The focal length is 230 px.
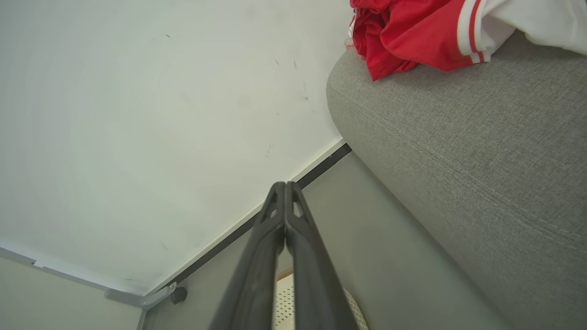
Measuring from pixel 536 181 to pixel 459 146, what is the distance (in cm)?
6.4

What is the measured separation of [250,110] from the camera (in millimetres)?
623

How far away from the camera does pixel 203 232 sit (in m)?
0.856

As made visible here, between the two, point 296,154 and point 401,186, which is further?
point 296,154

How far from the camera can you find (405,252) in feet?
1.614

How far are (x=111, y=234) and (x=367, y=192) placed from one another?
0.898m

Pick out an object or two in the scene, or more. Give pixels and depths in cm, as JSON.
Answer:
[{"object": "seat", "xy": [459, 151], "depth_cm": 20.0}]

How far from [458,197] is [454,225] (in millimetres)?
35

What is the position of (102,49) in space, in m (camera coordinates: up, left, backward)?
(0.304, 0.434, -0.473)

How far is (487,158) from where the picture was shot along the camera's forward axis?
0.583 ft

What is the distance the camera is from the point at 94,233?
0.757m

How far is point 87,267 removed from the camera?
84.1 centimetres

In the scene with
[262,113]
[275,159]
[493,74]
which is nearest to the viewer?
[493,74]

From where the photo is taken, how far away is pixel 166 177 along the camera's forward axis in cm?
69.1

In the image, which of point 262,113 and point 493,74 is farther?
point 262,113

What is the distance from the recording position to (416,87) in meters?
0.256

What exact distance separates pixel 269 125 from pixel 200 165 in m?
0.252

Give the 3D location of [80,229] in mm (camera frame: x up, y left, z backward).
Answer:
(-162, 746, -735)
